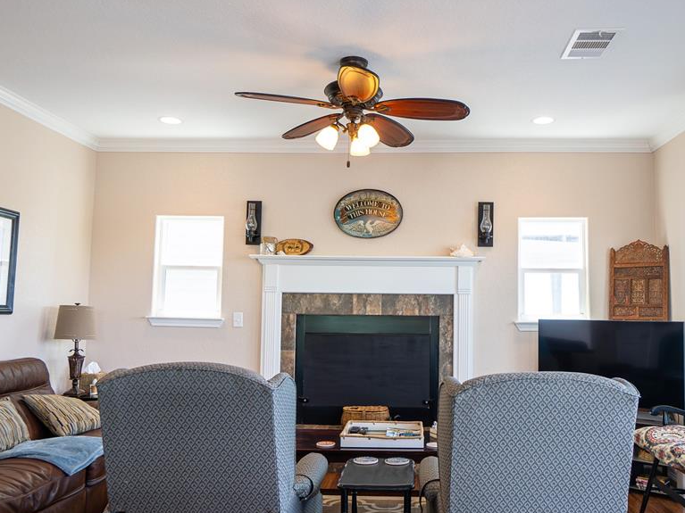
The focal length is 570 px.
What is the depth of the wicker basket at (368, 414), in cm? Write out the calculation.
Endpoints: (341, 417), (389, 411)
True span ≈ 39.8 cm
Span in the image = √((389 - 341)² + (417 - 411)²) = 48 px
Depth = focal length · true span / span in the image = 570 · 39.8 / 48 = 472.6 cm
